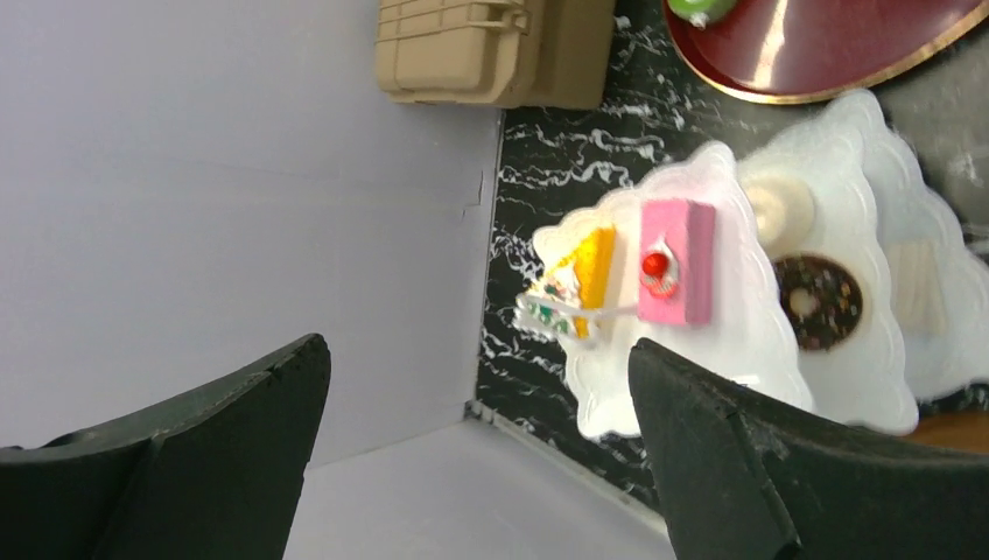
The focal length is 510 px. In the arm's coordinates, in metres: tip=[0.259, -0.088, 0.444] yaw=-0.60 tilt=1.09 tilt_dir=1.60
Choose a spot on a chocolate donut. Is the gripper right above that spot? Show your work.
Chocolate donut: pixel (819, 286)
Going straight down, the gripper lands at: (727, 300)
Offset right in the picture ≈ 0.014 m
Offset up in the picture ≈ 0.004 m
Picture right, in the arm's axes = (cos(yaw), sin(yaw)) = (cos(-0.60), sin(-0.60)) = (0.825, -0.565)
Picture up, in the arm's axes = (-sin(yaw), cos(yaw)) = (0.565, 0.825)
Move = offset right × picture right + offset up × picture up = 0.014 × (0.825, -0.565) + 0.004 × (0.565, 0.825) = (0.014, -0.005) m
Goal = tip + move = (0.259, -0.088) + (0.014, -0.005) = (0.273, -0.093) m
Length of the move = √(0.014² + (-0.005)²) = 0.015 m
Lined up (within 0.02 m)? 0.015 < 0.02, so yes
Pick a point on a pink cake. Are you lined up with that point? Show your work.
Pink cake: pixel (678, 221)
Going straight down, the gripper lands at: (727, 300)
Offset right in the picture ≈ -0.017 m
Offset up in the picture ≈ 0.042 m
Picture right, in the arm's axes = (cos(yaw), sin(yaw)) = (cos(-0.60), sin(-0.60)) = (0.825, -0.565)
Picture up, in the arm's axes = (-sin(yaw), cos(yaw)) = (0.565, 0.825)
Move = offset right × picture right + offset up × picture up = -0.017 × (0.825, -0.565) + 0.042 × (0.565, 0.825) = (0.010, 0.044) m
Goal = tip + move = (0.259, -0.088) + (0.010, 0.044) = (0.269, -0.044) m
Length of the move = √(0.010² + 0.044²) = 0.045 m
Lined up (within 0.02 m)? 0.045 ≥ 0.02, so no
